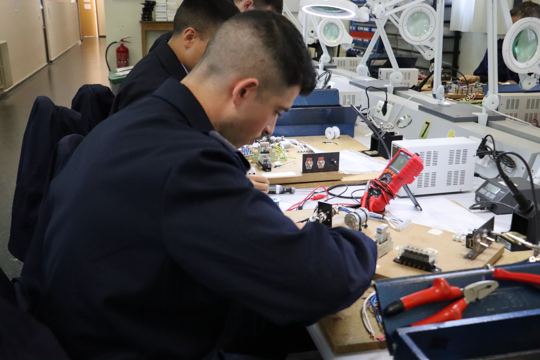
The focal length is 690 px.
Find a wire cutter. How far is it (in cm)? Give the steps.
Location: (441, 296)
Opposite edges: (384, 312), (498, 286)
Size in pixels = sqrt((498 - 384)^2 + (312 - 286)^2) = 117 px
Physical size: about 19.5 cm
Depth = focal length * physical size / size in pixels = 690 * 19.5 / 117 = 115.0 cm
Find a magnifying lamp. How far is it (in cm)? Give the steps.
Location: (418, 25)
Opposite edges: (416, 4), (432, 58)
Size in pixels = sqrt((432 - 416)^2 + (58 - 4)^2) = 56 px
Physical size: about 19.6 cm
Depth = focal length * physical size / size in pixels = 690 * 19.6 / 56 = 241.5 cm
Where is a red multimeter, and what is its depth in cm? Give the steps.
Location: (391, 180)
Opposite edges: (365, 207), (416, 155)
Size in pixels = sqrt((416 - 365)^2 + (207 - 155)^2) = 73 px
Physical size: about 17.4 cm
Depth = focal length * physical size / size in pixels = 690 * 17.4 / 73 = 164.5 cm
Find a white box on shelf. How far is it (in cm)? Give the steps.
Location: (441, 164)
Opposite edges: (392, 155), (473, 166)
Size in pixels = sqrt((473 - 392)^2 + (166 - 155)^2) = 82 px
Physical size: about 21.0 cm
Depth = focal length * physical size / size in pixels = 690 * 21.0 / 82 = 176.7 cm
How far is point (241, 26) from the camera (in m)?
1.239
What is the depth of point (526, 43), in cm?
193.6
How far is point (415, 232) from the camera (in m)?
1.478
